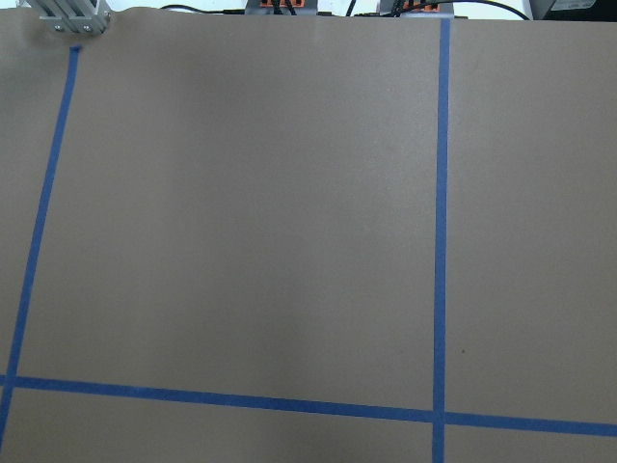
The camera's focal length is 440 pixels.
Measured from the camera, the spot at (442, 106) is 0.452 meters away.
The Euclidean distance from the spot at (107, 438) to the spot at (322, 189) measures 0.301 meters.
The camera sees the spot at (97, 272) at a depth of 0.433 meters.
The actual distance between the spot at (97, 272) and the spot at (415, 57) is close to 0.388 meters.
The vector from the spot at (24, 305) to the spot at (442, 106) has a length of 0.458 meters.
